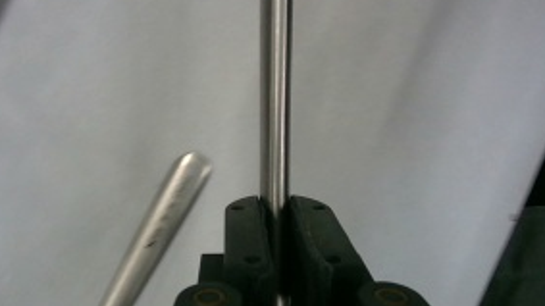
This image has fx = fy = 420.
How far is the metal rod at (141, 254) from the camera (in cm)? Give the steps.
True size ~ 1.1 cm
Opposite edges: (129, 247), (156, 262)
Size in the image = sqrt((156 - 129)**2 + (262 - 247)**2) = 31 px
Depth = focal length * true size / size in the image = 420 * 1.1 / 31 = 14.9 cm
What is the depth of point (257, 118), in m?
0.159
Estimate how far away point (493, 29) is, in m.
0.173
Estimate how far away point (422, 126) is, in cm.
17.0
